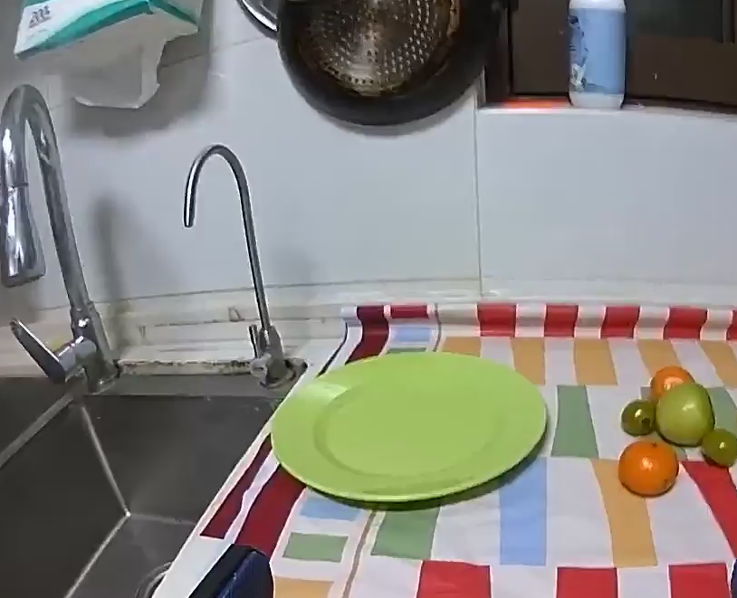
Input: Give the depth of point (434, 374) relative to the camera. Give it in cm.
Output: 51.4 centimetres
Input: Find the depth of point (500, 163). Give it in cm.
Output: 56.4 centimetres
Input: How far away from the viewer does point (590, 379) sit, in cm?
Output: 48.9 centimetres
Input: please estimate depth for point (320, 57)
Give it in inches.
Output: 21.0 inches
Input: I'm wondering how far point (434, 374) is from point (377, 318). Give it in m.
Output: 0.141 metres
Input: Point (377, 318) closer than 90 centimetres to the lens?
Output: yes
